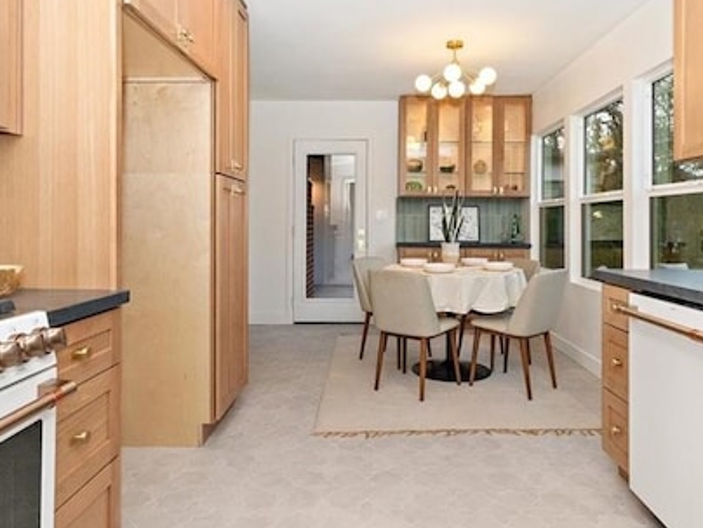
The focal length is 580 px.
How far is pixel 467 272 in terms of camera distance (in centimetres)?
380

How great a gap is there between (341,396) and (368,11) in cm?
237

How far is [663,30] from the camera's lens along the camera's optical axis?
3145mm

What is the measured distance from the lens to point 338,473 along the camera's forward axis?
2508 millimetres

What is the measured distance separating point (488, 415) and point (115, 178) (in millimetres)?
2310

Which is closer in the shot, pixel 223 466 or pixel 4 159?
pixel 4 159

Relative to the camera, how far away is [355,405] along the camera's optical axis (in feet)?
11.2

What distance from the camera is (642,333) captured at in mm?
1944

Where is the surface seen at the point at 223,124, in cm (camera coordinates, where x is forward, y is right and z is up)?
(293, -63, 69)

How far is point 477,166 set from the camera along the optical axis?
226 inches

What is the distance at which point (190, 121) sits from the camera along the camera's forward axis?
2770 mm

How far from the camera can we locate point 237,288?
3.29m

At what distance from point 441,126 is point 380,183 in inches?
34.4

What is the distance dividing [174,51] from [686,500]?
239cm

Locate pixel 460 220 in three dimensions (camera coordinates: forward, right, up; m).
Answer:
(5.95, 1.13, 0.45)

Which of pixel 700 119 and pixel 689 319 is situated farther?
pixel 700 119

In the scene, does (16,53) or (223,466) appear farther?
(223,466)

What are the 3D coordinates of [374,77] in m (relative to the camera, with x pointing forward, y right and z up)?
(5.12, 0.21, 1.64)

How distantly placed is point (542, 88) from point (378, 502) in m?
4.37

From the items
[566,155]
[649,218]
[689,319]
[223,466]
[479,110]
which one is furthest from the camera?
[479,110]

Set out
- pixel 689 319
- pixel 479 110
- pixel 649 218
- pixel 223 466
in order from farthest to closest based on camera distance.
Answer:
pixel 479 110 > pixel 649 218 > pixel 223 466 > pixel 689 319

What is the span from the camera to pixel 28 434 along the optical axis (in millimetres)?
1222

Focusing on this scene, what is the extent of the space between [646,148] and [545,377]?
5.38ft
